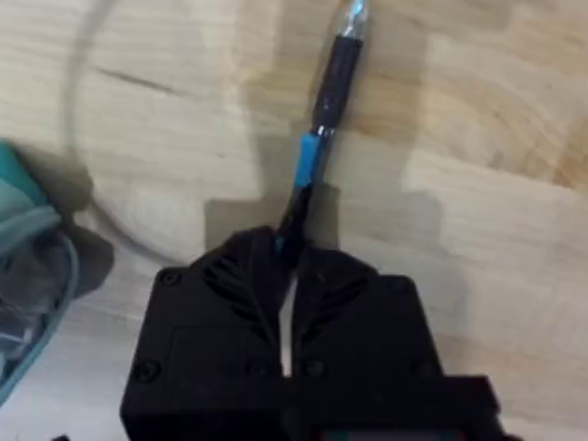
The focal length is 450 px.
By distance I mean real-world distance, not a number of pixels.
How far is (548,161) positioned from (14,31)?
0.223 m

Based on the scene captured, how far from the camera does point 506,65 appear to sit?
0.178 m

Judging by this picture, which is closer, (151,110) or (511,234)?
(151,110)

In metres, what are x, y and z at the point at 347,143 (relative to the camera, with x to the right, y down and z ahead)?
(0.022, -0.032, 0.190)

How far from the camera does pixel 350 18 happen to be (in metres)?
0.167

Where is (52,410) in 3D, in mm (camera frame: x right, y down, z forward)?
(-137, 108, 251)

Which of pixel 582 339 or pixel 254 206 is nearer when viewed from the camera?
pixel 254 206

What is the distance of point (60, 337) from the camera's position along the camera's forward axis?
229mm

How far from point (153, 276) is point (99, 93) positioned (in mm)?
87

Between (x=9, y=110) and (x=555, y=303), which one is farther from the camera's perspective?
(x=555, y=303)

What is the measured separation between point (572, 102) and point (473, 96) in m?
0.041

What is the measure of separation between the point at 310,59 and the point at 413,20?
0.041m

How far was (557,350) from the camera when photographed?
243 mm

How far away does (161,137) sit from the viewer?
0.186 meters

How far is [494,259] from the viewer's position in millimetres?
217

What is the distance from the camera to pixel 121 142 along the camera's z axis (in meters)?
0.186

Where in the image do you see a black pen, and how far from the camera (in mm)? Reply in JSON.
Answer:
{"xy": [321, 104], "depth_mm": 183}

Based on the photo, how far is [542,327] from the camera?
0.236 metres
